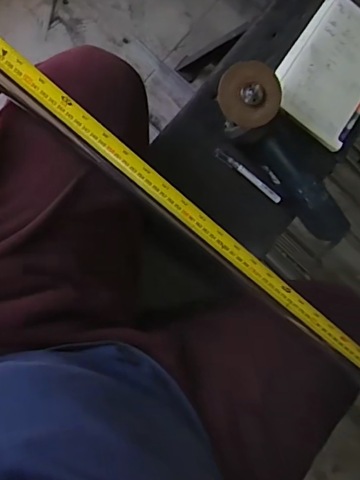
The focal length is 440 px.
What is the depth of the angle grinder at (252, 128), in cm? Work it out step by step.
Opposite edges: (243, 61), (333, 245)
True size ≈ 30.0 cm
Size in the image = √((333 - 243)² + (245 - 61)²) = 205 px
Depth = focal length × true size / size in the image = 440 × 30.0 / 205 = 64.4 cm
